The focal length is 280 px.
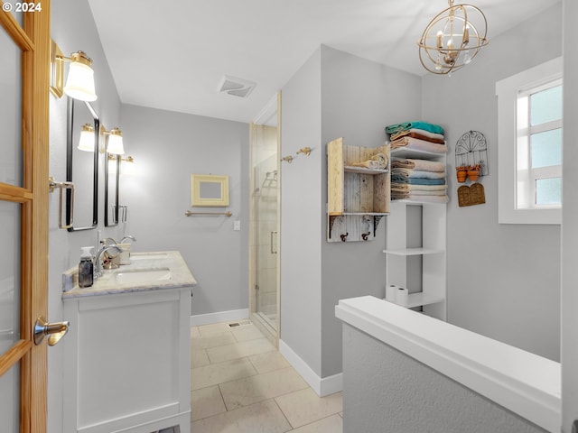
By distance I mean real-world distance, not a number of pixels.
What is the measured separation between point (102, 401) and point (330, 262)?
5.11ft

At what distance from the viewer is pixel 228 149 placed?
3512mm

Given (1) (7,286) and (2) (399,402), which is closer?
(1) (7,286)

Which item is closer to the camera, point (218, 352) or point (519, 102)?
point (519, 102)

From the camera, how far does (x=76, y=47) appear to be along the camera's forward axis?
1475 mm

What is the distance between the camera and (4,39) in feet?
2.03

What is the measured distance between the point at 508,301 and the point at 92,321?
100 inches

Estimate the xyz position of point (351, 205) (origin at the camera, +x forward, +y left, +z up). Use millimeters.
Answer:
(2131, -481, 86)

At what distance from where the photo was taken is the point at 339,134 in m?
2.11

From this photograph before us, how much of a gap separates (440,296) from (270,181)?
2.12 m

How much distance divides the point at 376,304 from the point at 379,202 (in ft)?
4.52

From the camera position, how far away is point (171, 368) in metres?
1.58

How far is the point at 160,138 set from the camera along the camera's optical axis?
320cm

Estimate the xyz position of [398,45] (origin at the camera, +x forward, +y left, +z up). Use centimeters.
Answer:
(207, -81, 127)

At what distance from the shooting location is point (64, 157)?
1.33 m

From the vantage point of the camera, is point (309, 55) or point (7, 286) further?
point (309, 55)

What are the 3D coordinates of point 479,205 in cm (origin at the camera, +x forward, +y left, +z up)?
(206, -141, 8)

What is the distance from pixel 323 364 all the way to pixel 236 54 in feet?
8.06

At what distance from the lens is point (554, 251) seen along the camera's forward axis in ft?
5.42

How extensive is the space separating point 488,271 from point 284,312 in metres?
1.68

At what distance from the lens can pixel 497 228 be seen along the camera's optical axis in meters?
1.95

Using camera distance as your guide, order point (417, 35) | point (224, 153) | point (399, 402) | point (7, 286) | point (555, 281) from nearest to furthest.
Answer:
point (7, 286) < point (399, 402) < point (555, 281) < point (417, 35) < point (224, 153)

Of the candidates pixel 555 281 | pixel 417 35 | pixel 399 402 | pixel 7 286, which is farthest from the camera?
pixel 417 35
